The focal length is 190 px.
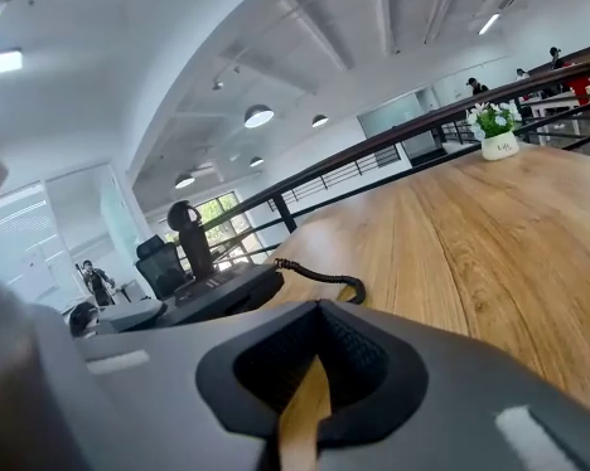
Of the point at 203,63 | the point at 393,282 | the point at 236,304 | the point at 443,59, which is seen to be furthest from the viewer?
the point at 443,59

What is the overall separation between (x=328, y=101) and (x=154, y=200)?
5.919m

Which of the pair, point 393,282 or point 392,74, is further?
point 392,74

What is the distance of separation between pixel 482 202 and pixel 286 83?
5382 mm

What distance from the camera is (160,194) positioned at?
15.461 ft

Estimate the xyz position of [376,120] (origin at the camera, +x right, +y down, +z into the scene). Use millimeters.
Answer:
(2619, -3750, 5150)

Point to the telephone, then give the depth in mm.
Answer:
[211,291], 248 mm

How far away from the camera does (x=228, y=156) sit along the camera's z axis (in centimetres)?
594.6

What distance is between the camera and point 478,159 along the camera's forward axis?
46.7 centimetres

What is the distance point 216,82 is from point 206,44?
1.871 metres

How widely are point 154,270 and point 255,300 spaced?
239.2cm

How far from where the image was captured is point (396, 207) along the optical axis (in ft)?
1.697

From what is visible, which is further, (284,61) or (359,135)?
(359,135)

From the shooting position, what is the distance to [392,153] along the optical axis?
17.255 ft

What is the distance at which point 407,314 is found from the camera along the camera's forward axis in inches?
8.45

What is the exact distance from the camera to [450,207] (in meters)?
0.351

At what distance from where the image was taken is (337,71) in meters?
4.154

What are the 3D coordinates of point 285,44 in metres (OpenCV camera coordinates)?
(-0.315, -3.788, 2.724)
